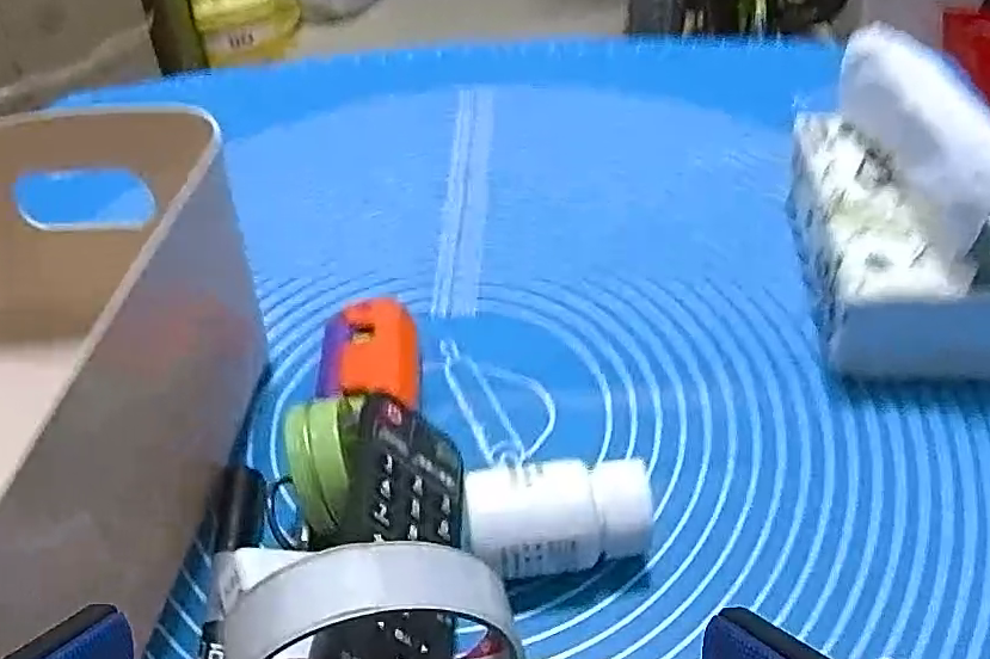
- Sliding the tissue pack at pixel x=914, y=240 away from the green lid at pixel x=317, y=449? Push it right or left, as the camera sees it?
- Right
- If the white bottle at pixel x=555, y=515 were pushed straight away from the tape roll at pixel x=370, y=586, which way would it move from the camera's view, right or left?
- Right
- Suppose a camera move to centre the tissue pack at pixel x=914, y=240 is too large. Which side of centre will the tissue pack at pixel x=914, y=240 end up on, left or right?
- Left
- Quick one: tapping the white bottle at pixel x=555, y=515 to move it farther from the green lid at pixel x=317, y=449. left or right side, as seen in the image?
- Left
